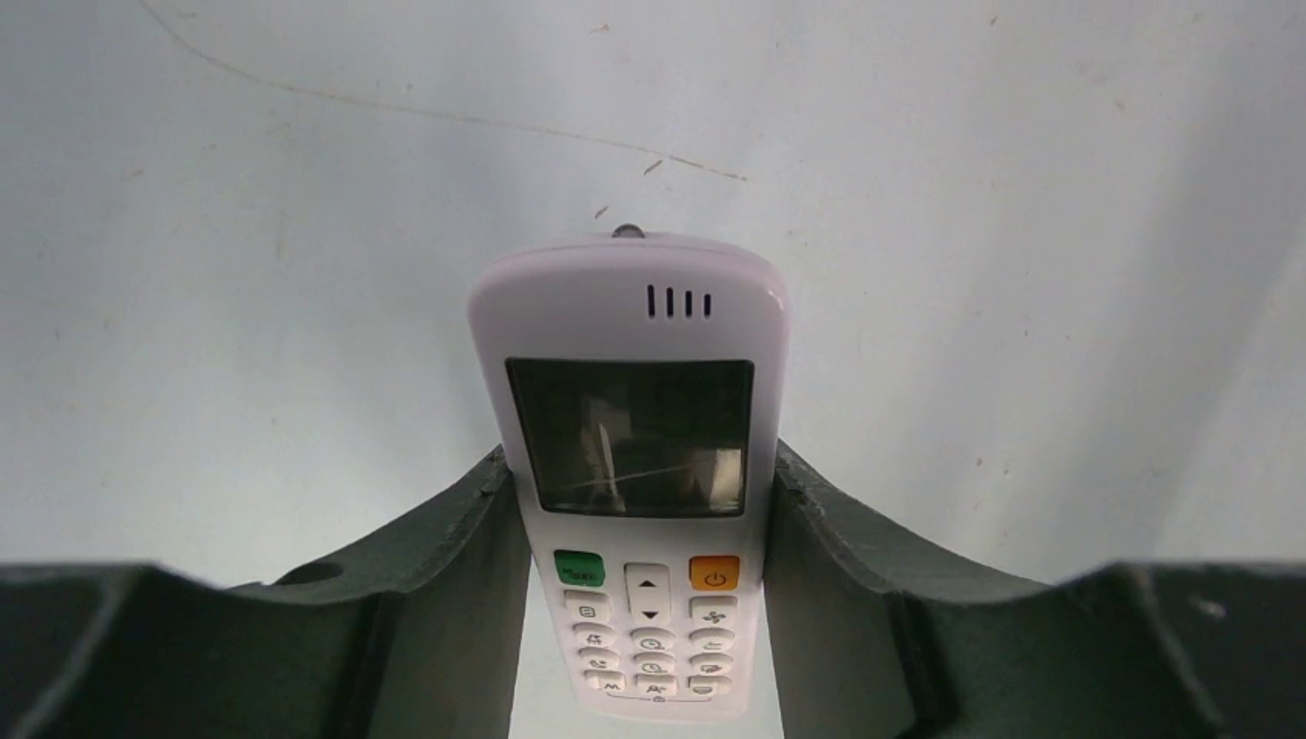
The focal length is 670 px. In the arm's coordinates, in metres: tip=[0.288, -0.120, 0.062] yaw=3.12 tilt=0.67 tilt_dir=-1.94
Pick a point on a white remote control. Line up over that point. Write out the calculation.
White remote control: pixel (632, 417)
Where the gripper would land: (650, 455)
Gap right in the picture ≈ -0.012 m
Gap up in the picture ≈ 0.022 m
Picture right, in the arm's axes = (cos(yaw), sin(yaw)) = (cos(3.12), sin(3.12)) = (-1.000, 0.022)
Picture up, in the arm's axes = (-sin(yaw), cos(yaw)) = (-0.022, -1.000)
Move = gap right × picture right + gap up × picture up = -0.012 × (-1.000, 0.022) + 0.022 × (-0.022, -1.000) = (0.012, -0.022) m
New position = tip + move = (0.288, -0.120) + (0.012, -0.022) = (0.300, -0.142) m
Length of the move = √(0.012² + (-0.022)²) = 0.025 m
Lined up before the move (within 0.02 m)? 0.025 ≥ 0.02, so no
